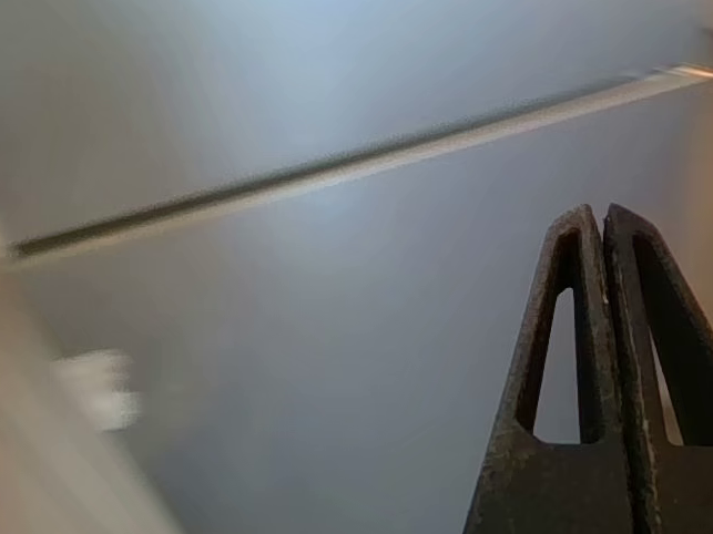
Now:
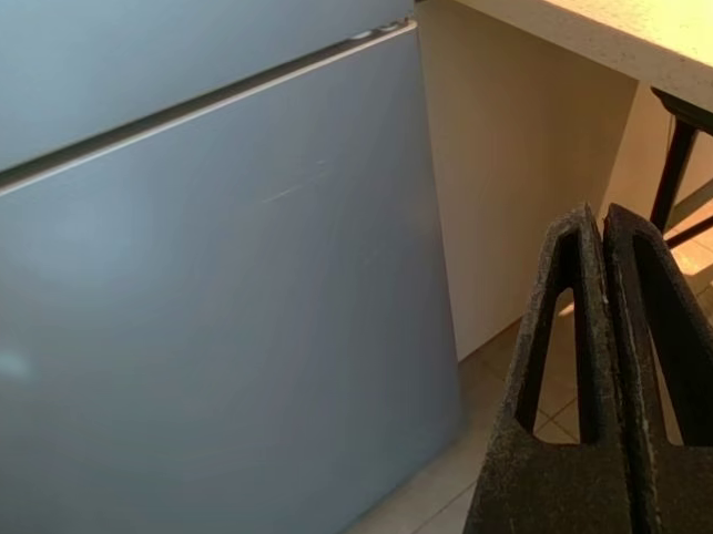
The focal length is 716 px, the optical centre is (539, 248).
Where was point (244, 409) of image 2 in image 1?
[436, 433]
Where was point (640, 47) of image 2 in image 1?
out of view
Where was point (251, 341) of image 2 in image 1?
[458, 370]
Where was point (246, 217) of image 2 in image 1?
[484, 250]
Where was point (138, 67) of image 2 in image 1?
[419, 89]
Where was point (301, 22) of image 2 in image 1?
[586, 59]
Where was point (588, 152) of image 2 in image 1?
out of view
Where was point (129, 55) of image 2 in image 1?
[414, 77]
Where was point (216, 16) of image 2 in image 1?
[506, 45]
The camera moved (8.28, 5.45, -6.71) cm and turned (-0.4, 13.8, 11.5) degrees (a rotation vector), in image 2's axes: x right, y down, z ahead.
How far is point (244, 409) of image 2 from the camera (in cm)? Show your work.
In image 1: (436, 433)
Lens distortion: small
With the camera's turn undone = (436, 433) rotated by (0.4, -13.8, -11.5) degrees = (294, 474)
Shift in y = 474 - 409 = 65 px
Pixels from centre = 474 - 248 = 226 px
Depth = (focal length * move down - pixels from centre * move ahead) / shift = (716 * 5.45 - 226 * (-6.71)) / 65 = (3902.2 - (-1516.46)) / 65 = 5418.66 / 65 = 83.4 cm
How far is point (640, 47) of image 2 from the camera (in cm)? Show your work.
In image 1: out of view, so can't triangulate
Depth: about 61.0 cm
